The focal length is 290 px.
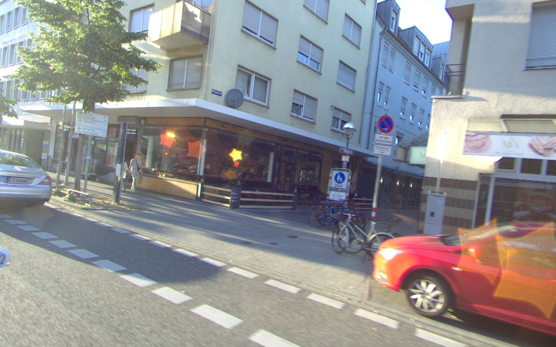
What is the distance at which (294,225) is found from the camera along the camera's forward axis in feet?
32.5

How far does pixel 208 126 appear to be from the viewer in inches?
506

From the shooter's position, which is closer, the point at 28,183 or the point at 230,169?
the point at 28,183

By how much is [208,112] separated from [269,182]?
5.67 meters

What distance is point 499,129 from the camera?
24.4ft

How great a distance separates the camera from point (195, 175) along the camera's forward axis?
1576 centimetres

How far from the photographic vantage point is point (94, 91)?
31.0 feet

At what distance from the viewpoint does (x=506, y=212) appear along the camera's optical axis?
1307 centimetres

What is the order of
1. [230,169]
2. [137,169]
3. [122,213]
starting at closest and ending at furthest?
[122,213] → [137,169] → [230,169]

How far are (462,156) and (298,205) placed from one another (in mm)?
10189

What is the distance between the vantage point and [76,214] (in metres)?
7.77

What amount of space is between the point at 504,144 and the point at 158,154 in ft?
50.9

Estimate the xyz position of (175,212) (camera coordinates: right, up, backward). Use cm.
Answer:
(-360, -105, -995)

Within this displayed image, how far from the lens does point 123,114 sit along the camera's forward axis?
48.5 feet

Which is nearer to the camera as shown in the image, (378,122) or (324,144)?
(378,122)

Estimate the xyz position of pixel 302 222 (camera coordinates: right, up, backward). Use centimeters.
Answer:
(86, -147, -1067)

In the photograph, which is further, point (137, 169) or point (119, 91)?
point (137, 169)

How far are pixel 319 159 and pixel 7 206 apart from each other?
14756 millimetres

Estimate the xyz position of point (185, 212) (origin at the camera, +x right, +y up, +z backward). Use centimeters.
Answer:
(-331, -107, -1010)

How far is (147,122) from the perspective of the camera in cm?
1480

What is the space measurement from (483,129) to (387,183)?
1926 centimetres

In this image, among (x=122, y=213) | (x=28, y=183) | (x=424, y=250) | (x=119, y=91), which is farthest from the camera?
(x=119, y=91)

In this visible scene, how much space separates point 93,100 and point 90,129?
3.44ft
